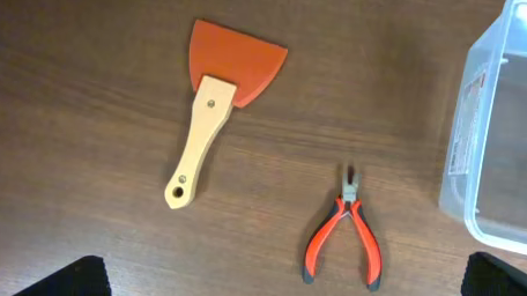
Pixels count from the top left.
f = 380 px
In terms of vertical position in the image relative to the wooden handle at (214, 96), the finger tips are further down.
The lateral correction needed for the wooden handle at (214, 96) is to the left.
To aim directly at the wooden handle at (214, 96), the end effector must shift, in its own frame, down.
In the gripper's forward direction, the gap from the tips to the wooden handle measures 10.6 inches.
